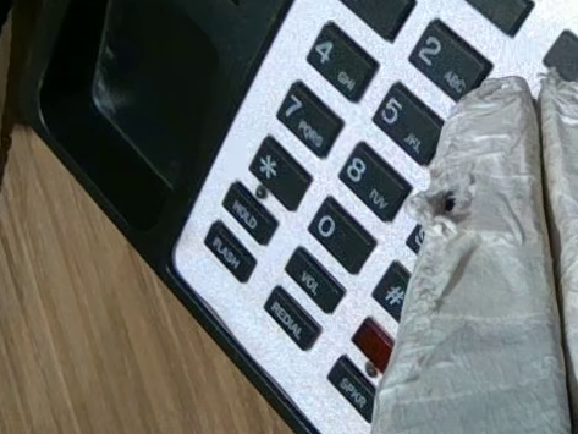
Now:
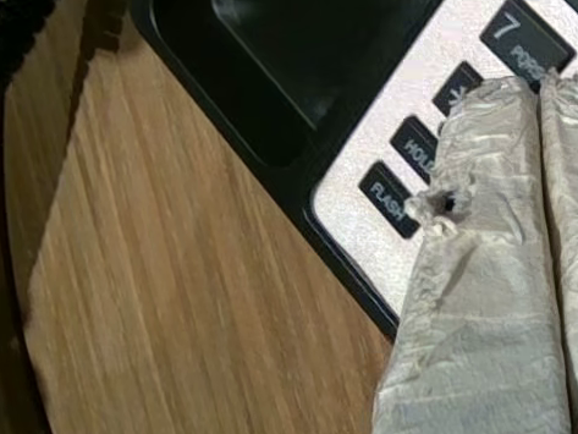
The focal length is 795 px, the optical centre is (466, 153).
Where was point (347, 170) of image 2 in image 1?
[196, 229]
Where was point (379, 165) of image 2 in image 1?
[218, 223]
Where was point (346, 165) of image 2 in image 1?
[195, 224]
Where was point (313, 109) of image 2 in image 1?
[170, 177]
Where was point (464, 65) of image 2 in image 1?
[269, 138]
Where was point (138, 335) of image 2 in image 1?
[59, 391]
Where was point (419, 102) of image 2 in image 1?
[241, 169]
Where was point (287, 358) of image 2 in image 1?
[183, 399]
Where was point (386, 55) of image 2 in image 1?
[214, 134]
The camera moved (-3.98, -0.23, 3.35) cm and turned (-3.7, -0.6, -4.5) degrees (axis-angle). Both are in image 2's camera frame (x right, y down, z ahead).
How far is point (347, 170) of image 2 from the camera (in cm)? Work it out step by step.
Same point in image 1: (196, 229)
Lens distortion: small
Without the rotation = (196, 229) rotated by (3.7, 0.6, 4.5) degrees = (203, 156)
Parallax in x = 203 − 347 = -144 px
Pixels from centre = 203 − 466 = -263 px
Depth = (focal length × move right − pixels from centre × move ahead) / parallax = (795 × (-3.98) − (-263) × 3.35) / (-144) = (-3164.1 − (-881.05)) / (-144) = -2283.05 / (-144) = 15.9 cm
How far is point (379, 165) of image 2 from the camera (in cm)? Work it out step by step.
Same point in image 1: (218, 223)
Lens distortion: small
Without the rotation = (218, 223) rotated by (3.7, 0.6, 4.5) degrees = (225, 152)
Parallax in x = 225 − 379 = -154 px
Pixels from centre = 225 − 466 = -241 px
Depth = (focal length × move right − pixels from centre × move ahead) / parallax = (795 × (-3.98) − (-241) × 3.35) / (-154) = (-3164.1 − (-807.35)) / (-154) = -2356.75 / (-154) = 15.3 cm
